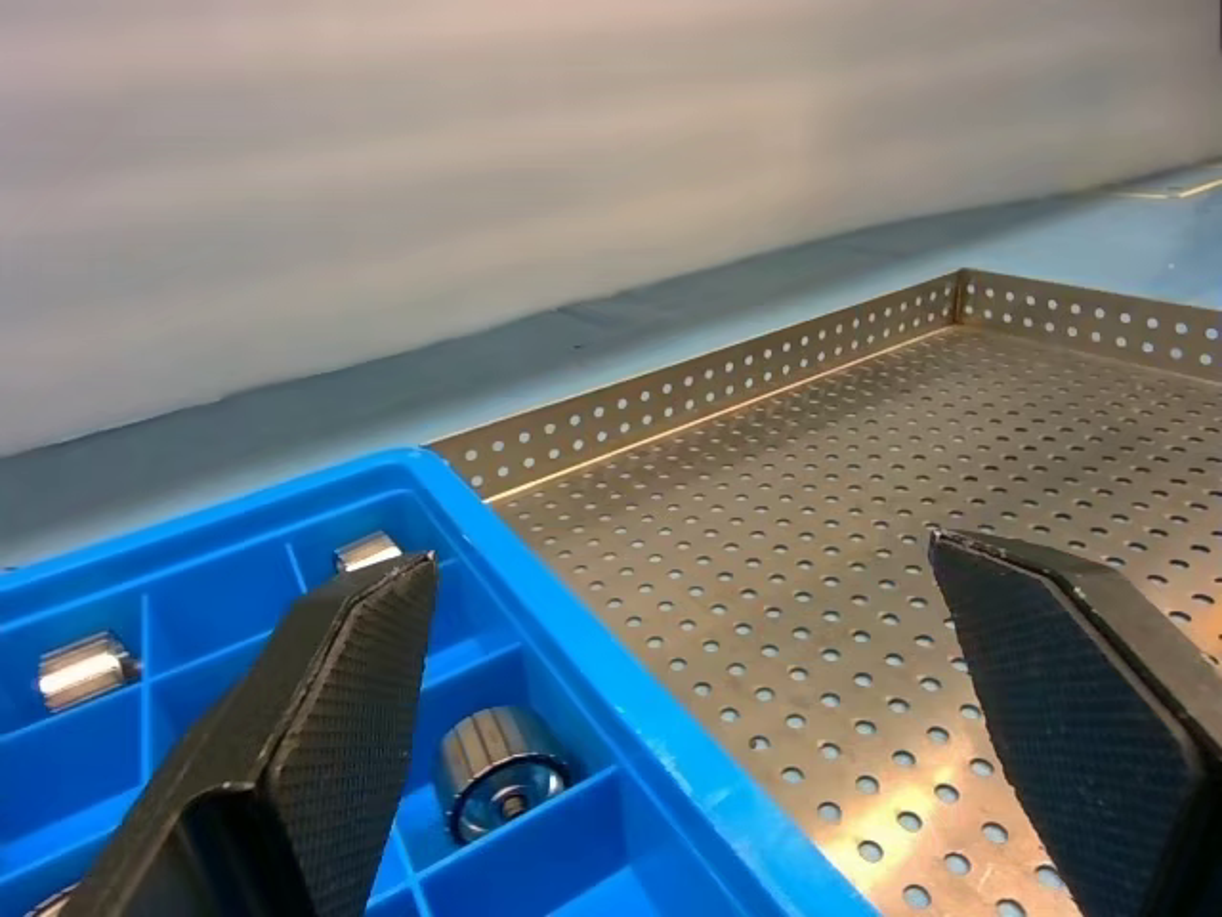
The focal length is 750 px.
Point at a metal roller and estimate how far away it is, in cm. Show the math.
Location: (503, 763)
Endpoints: (438, 795), (552, 737)
Span in the image = √((552 - 438)² + (795 - 737)²) = 128 px
Physical span ≈ 3.1 cm
Distance from the camera = focal length × physical span / span in the image = 750 × 3.1 / 128 = 18.2 cm
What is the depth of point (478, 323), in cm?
70.0
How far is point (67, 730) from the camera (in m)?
0.207
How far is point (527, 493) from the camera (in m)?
0.390
